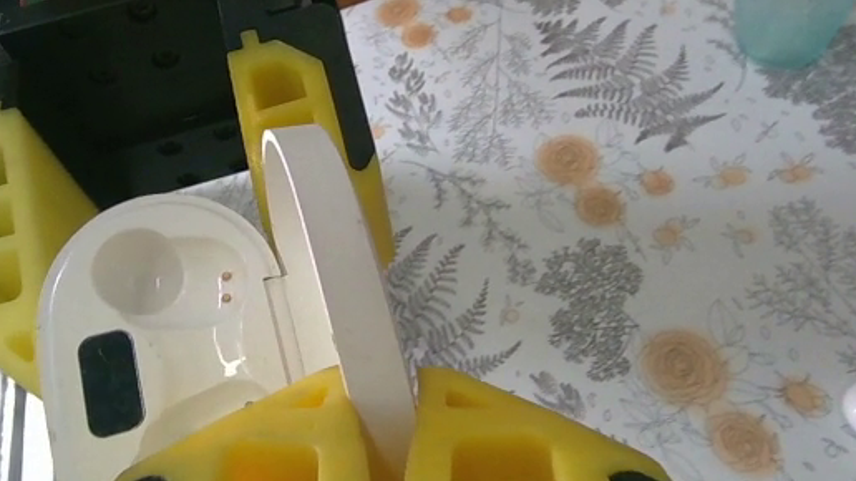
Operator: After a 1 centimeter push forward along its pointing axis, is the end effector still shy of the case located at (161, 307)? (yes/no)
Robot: Yes
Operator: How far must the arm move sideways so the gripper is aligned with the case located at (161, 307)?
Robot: Roughly 3.8 centimeters left for the case located at (161, 307).
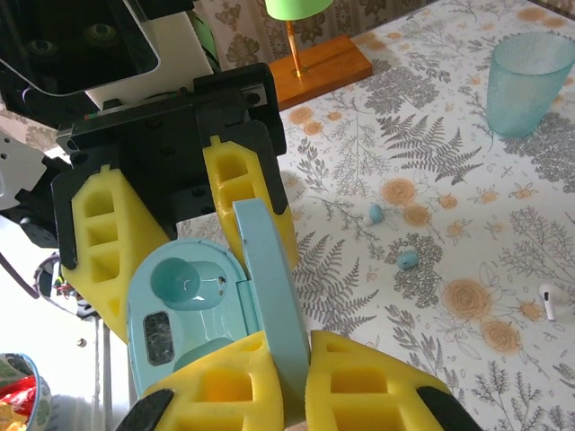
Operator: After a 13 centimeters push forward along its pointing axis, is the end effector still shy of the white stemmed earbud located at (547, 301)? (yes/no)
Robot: Yes
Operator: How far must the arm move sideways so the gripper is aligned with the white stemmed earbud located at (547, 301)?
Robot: Roughly 22.8 centimeters right for the white stemmed earbud located at (547, 301).
